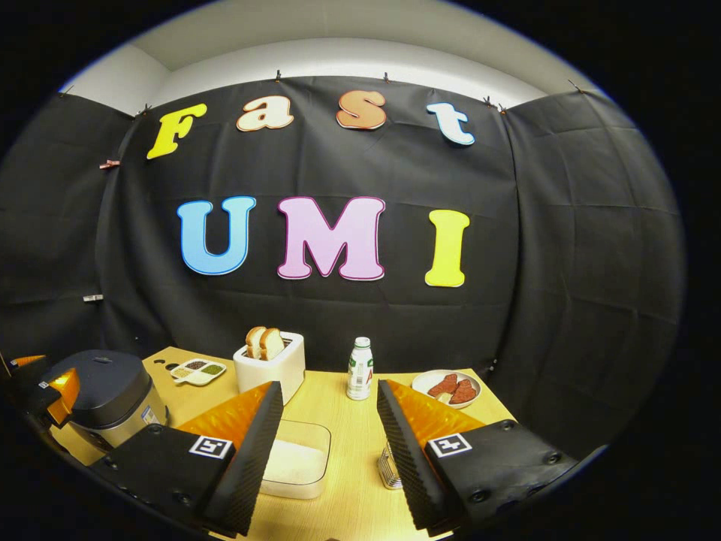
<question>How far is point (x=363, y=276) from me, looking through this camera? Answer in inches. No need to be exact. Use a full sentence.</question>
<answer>Point (x=363, y=276) appears at a camera distance of 33 in.</answer>
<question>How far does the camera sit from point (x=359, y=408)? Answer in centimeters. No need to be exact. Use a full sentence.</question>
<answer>In camera coordinates, point (x=359, y=408) has a depth of 54 cm.</answer>
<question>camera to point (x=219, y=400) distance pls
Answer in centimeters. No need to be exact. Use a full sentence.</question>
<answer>Along the camera's viewing axis, point (x=219, y=400) is 47 cm out.</answer>
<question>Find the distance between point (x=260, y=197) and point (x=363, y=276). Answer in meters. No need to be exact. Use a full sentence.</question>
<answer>The segment joining point (x=260, y=197) and point (x=363, y=276) has a length of 0.48 m.</answer>
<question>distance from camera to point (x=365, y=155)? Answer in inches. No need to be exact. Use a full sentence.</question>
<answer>Point (x=365, y=155) is at a depth of 32 in.</answer>
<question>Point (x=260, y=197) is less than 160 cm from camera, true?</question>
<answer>yes</answer>
